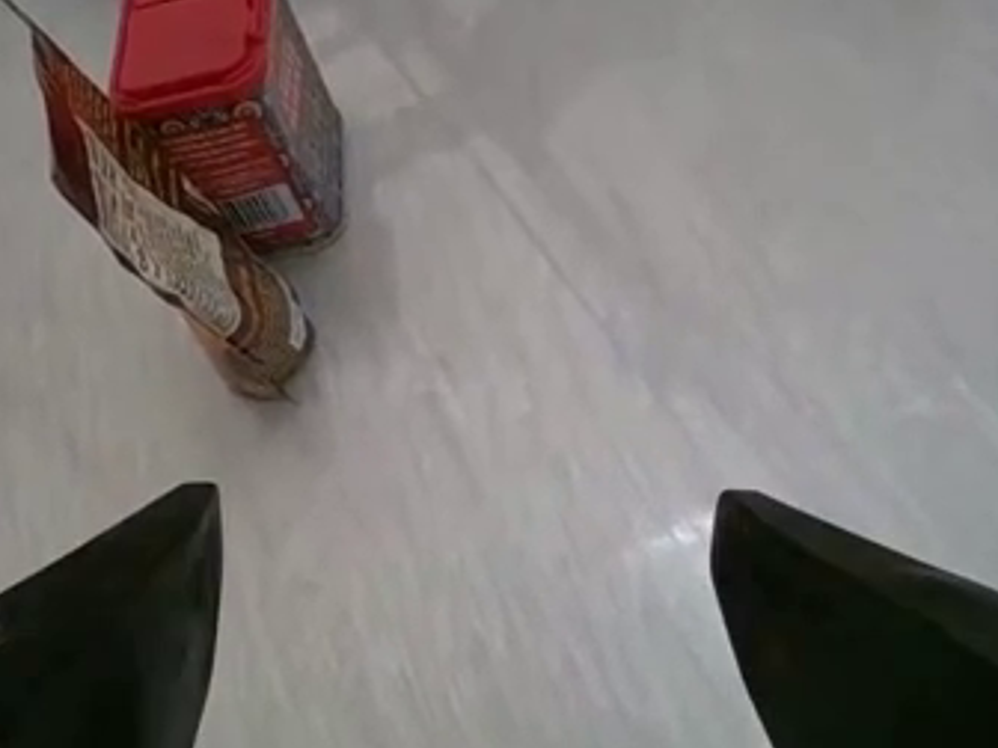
> Treated as a south-up map, would the packet @ (164, 227) lie to the north of the lid? Format: JSON
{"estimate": "yes"}
> If the image were mistakenly rotated a full 360 degrees, which side of centre would the lid land on, left or right? Format: JSON
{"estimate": "left"}
> If the photo were rotated a quarter turn clockwise, would the red box @ (215, 72) end up nearer the top or bottom? Format: JSON
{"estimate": "top"}
> Would the right arm have the shorter reach to the lid, if arms stood at the photo's left and right edges? Format: JSON
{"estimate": "no"}
